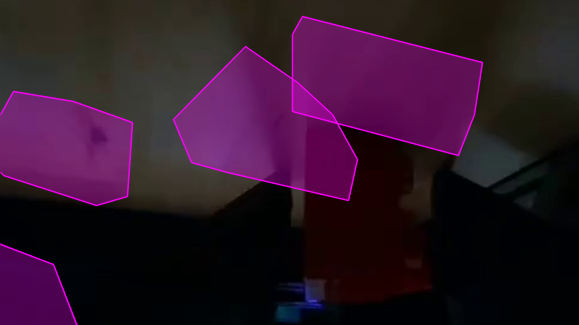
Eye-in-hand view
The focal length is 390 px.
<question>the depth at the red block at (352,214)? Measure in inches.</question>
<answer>3.1</answer>
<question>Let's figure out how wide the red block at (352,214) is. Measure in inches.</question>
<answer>0.9</answer>
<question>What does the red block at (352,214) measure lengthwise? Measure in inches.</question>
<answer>1.4</answer>
